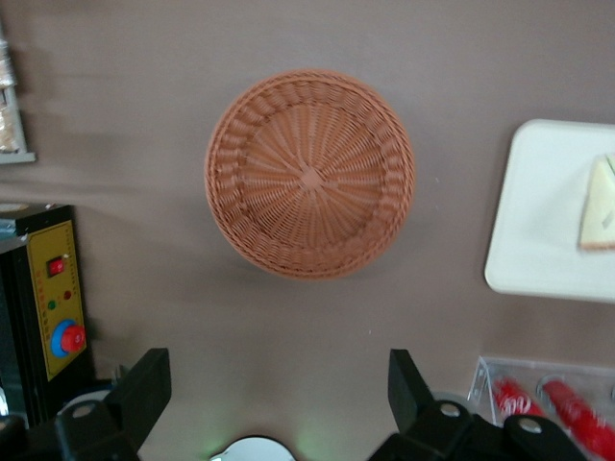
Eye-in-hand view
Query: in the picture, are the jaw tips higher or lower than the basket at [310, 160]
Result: lower
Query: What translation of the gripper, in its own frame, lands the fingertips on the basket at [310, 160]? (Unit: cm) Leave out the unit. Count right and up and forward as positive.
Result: [1.6, 9.7, 41.8]
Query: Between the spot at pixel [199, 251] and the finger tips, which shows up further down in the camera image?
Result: the finger tips
